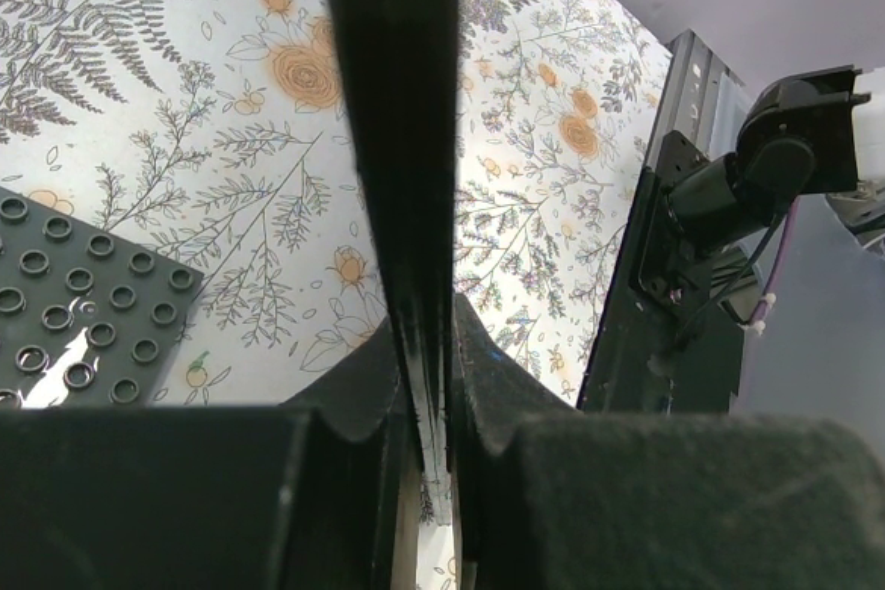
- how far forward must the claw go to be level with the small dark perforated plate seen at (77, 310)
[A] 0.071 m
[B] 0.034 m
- B
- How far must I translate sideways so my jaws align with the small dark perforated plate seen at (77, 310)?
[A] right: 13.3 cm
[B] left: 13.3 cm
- B
